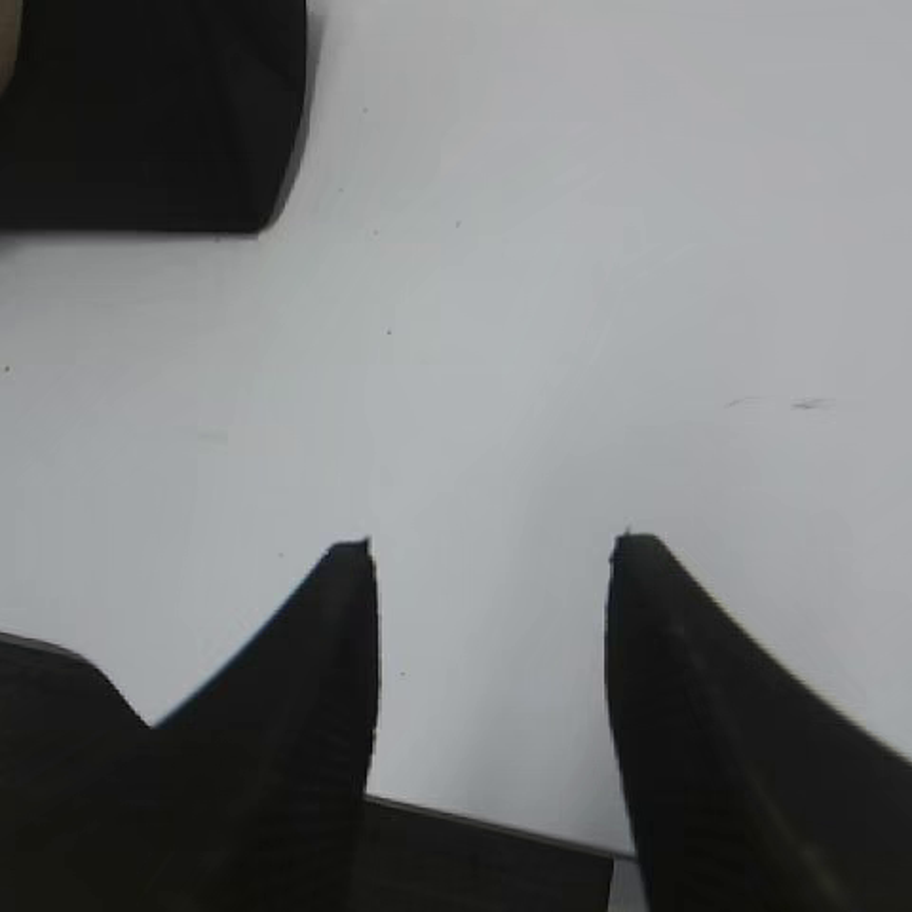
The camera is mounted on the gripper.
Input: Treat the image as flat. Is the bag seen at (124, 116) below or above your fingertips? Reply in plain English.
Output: In the image, the bag seen at (124, 116) is above the fingertips.
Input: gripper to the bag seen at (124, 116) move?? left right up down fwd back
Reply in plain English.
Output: Looks like 14.0 cm to the left, 3.0 cm up and 28.8 cm forward.
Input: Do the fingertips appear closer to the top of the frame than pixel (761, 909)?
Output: Yes.
